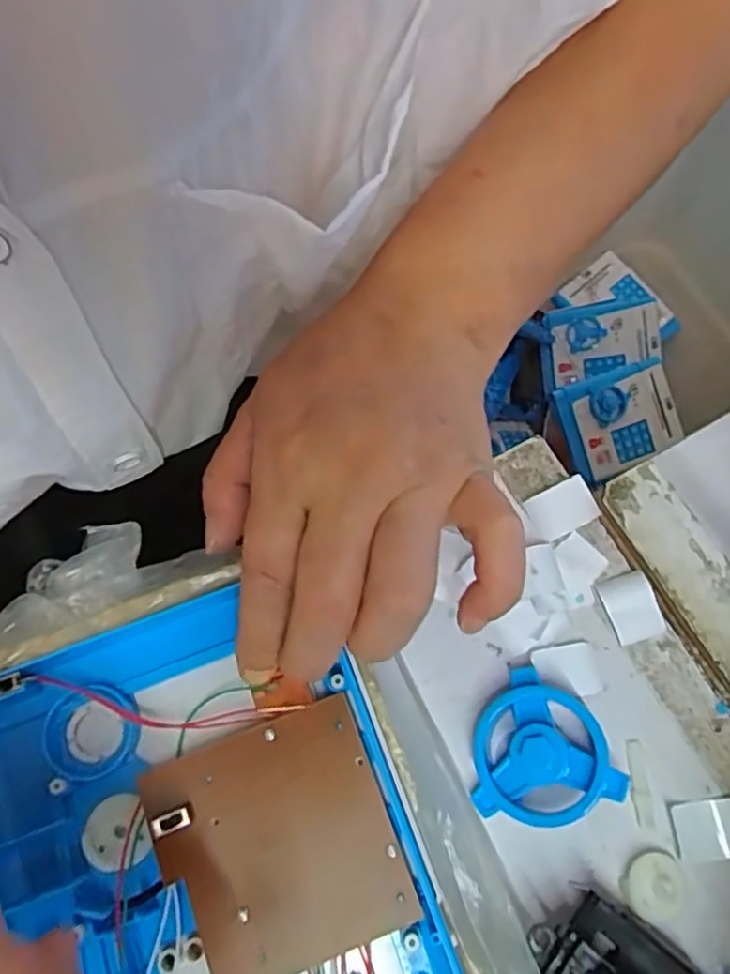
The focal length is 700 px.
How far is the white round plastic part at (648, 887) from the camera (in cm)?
25.4
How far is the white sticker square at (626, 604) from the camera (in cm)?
28.6
